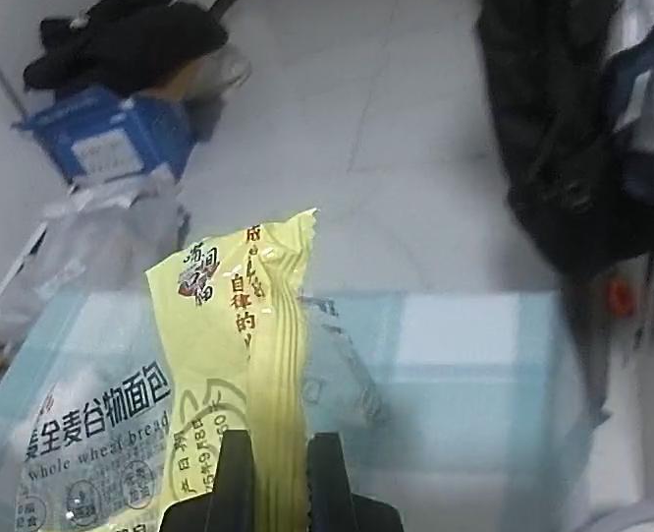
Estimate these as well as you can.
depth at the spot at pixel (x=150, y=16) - 126.5 cm
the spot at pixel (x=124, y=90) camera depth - 124.0 cm
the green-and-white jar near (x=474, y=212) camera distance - can't see any green-and-white jar
